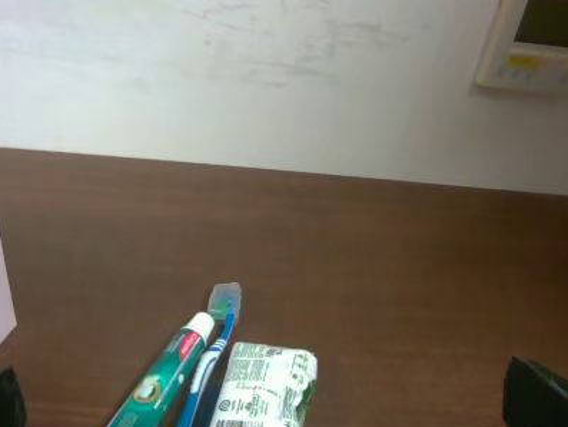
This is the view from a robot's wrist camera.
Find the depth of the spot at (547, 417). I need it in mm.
77
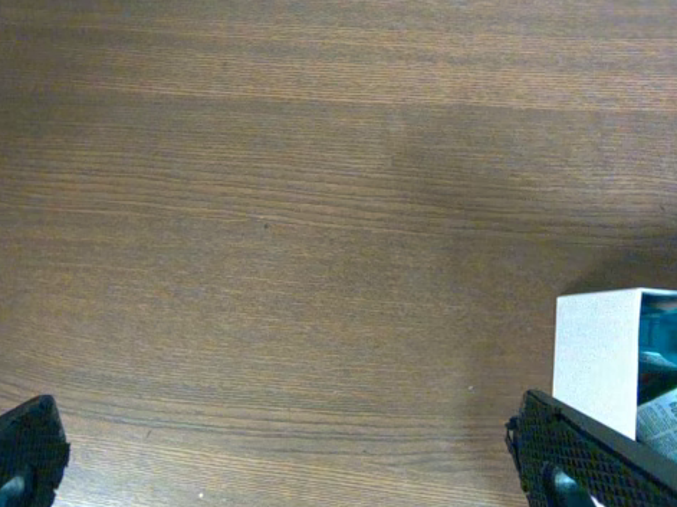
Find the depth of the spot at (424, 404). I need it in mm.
345
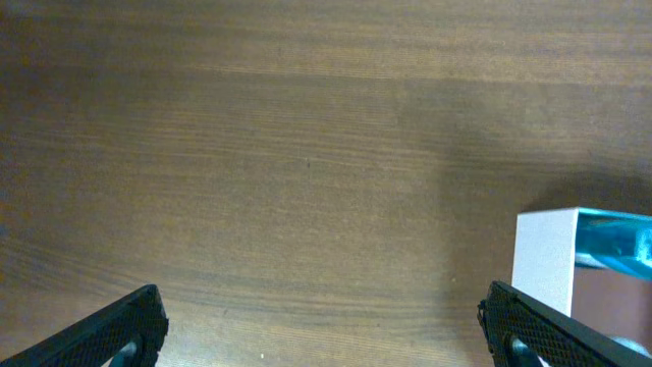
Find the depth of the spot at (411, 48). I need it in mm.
376
